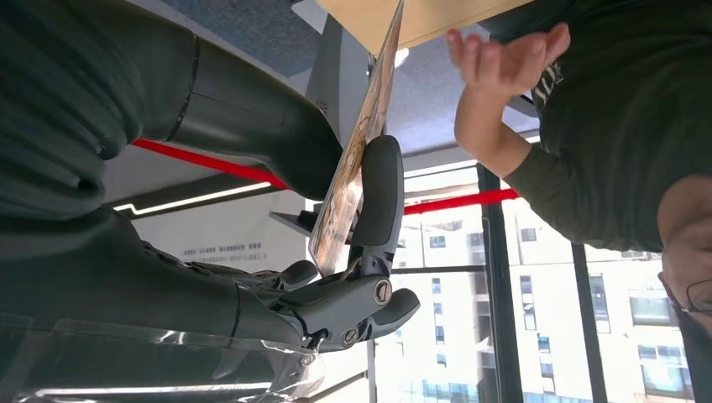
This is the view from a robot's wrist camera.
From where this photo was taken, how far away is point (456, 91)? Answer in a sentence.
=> From the lens, point (456, 91) is about 2.48 meters away.
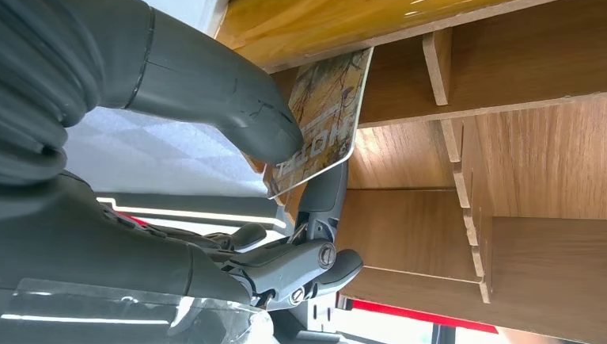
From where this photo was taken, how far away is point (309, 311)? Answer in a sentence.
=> From the lens, point (309, 311) is about 1.17 meters away.
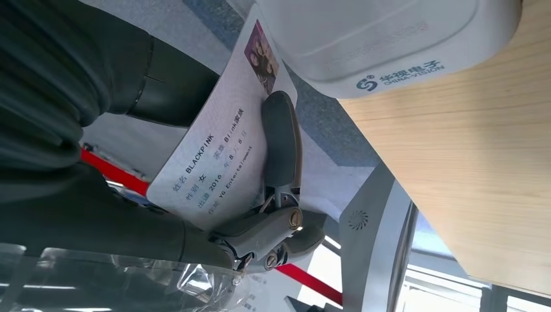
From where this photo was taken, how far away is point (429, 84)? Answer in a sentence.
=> From the lens, point (429, 84) is about 0.15 meters away.
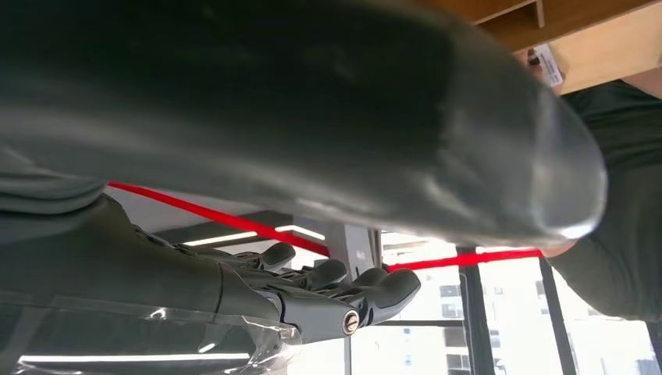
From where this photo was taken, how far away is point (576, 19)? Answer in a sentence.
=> From the lens, point (576, 19) is about 0.23 meters away.
